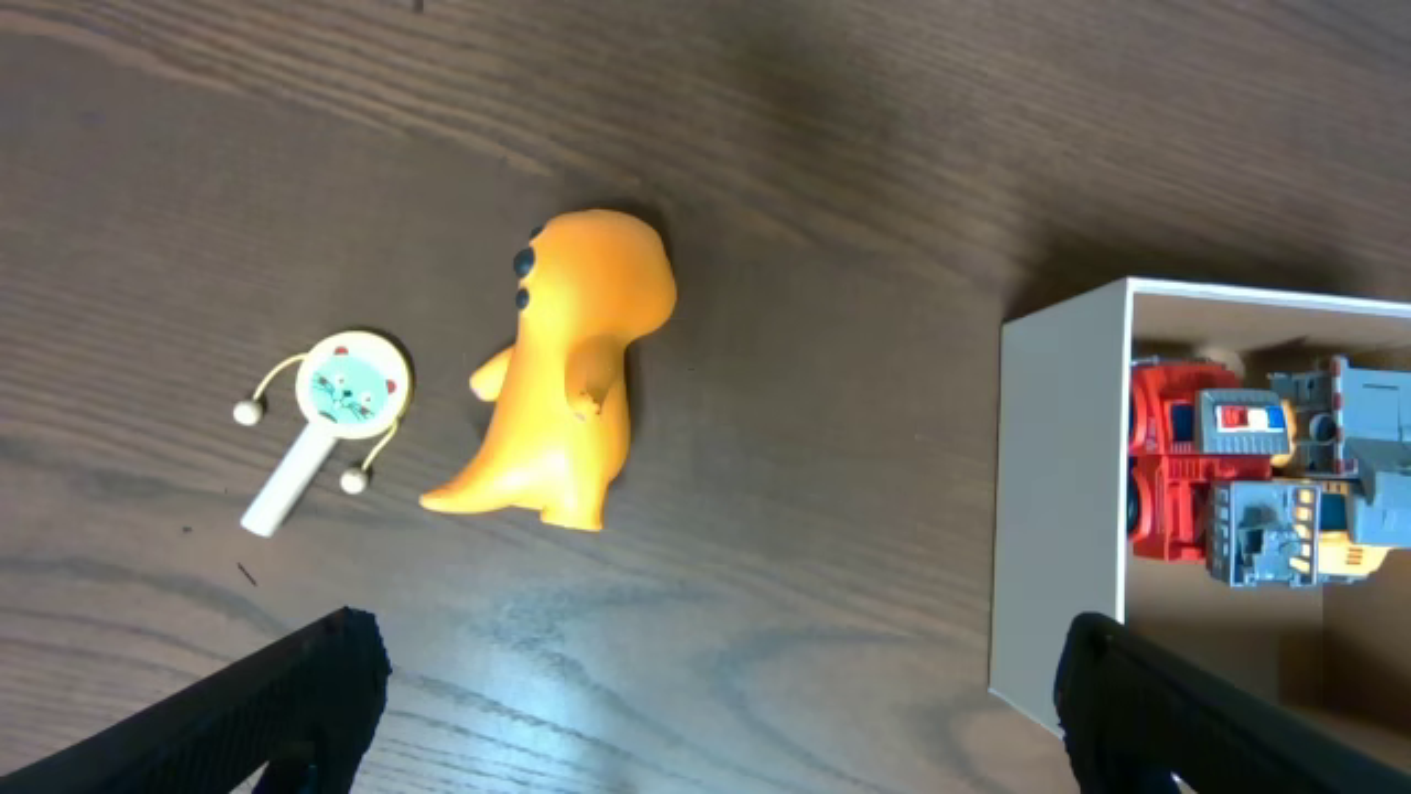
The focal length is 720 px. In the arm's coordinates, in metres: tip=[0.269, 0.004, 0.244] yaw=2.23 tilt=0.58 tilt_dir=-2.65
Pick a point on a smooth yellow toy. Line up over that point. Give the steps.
Smooth yellow toy: at (596, 298)
Where the gripper would land: (653, 526)
Offset right in the picture ≈ -0.027 m
Offset up in the picture ≈ 0.096 m
Picture right, in the arm's axes = (cos(yaw), sin(yaw)) = (cos(2.23), sin(2.23)) = (-0.612, 0.790)
Picture up, in the arm's axes = (-sin(yaw), cos(yaw)) = (-0.790, -0.612)
Move = offset right × picture right + offset up × picture up = -0.027 × (-0.612, 0.790) + 0.096 × (-0.790, -0.612) = (-0.059, -0.080) m
Goal = tip + move = (0.269, 0.004) + (-0.059, -0.080) = (0.210, -0.076) m
Length of the move = √((-0.059)² + (-0.080)²) = 0.099 m
Lined up to begin with (within 0.02 m)? 0.099 ≥ 0.02, so no
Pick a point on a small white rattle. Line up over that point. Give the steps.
Small white rattle: at (356, 371)
Where the gripper would land: (653, 526)
Offset right in the picture ≈ -0.140 m
Offset up in the picture ≈ 0.071 m
Picture right, in the arm's axes = (cos(yaw), sin(yaw)) = (cos(2.23), sin(2.23)) = (-0.612, 0.790)
Picture up, in the arm's axes = (-sin(yaw), cos(yaw)) = (-0.790, -0.612)
Move = offset right × picture right + offset up × picture up = -0.140 × (-0.612, 0.790) + 0.071 × (-0.790, -0.612) = (0.030, -0.154) m
Goal = tip + move = (0.269, 0.004) + (0.030, -0.154) = (0.299, -0.150) m
Length of the move = √(0.030² + (-0.154)²) = 0.157 m
Lined up to begin with (within 0.02 m)? 0.157 ≥ 0.02, so no
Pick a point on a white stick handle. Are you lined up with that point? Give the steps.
White stick handle: at (311, 448)
Where the gripper would land: (653, 526)
Offset right in the picture ≈ -0.158 m
Offset up in the picture ≈ 0.035 m
Picture right, in the arm's axes = (cos(yaw), sin(yaw)) = (cos(2.23), sin(2.23)) = (-0.612, 0.790)
Picture up, in the arm's axes = (-sin(yaw), cos(yaw)) = (-0.790, -0.612)
Move = offset right × picture right + offset up × picture up = -0.158 × (-0.612, 0.790) + 0.035 × (-0.790, -0.612) = (0.069, -0.146) m
Goal = tip + move = (0.269, 0.004) + (0.069, -0.146) = (0.338, -0.142) m
Length of the move = √(0.069² + (-0.146)²) = 0.161 m
Lined up (within 0.02 m)? 0.161 ≥ 0.02, so no
